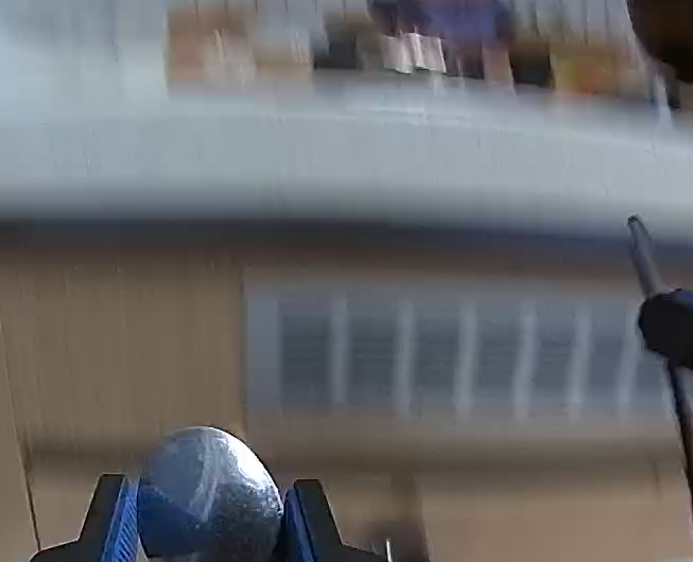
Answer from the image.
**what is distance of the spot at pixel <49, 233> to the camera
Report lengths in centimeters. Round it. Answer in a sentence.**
The spot at pixel <49, 233> sits 32 centimeters from the camera.

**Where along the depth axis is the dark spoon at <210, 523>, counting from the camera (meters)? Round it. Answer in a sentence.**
The dark spoon at <210, 523> appears at a camera distance of 0.11 meters.

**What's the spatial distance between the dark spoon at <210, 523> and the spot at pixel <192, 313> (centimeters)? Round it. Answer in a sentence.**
The segment joining the dark spoon at <210, 523> and the spot at pixel <192, 313> has a length of 24 centimeters.

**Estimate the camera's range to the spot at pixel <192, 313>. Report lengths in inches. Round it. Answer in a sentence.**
The depth of the spot at pixel <192, 313> is 13 inches.

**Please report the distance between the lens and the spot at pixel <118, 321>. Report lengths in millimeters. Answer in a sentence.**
In camera coordinates, the spot at pixel <118, 321> has a depth of 338 millimeters.

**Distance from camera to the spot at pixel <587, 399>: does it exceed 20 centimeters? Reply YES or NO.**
YES.

